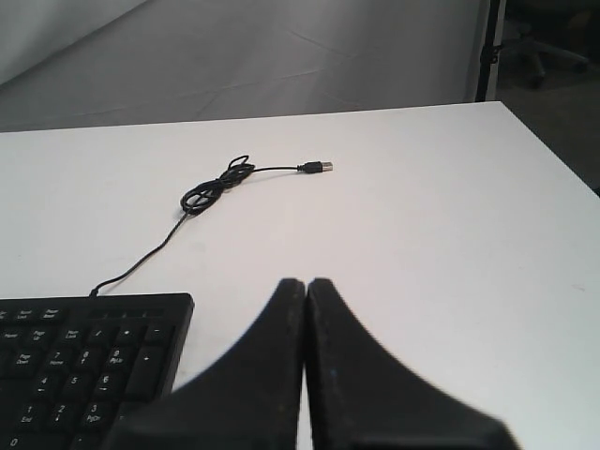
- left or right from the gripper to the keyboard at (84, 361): left
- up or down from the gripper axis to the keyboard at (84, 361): down
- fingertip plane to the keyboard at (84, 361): 15cm
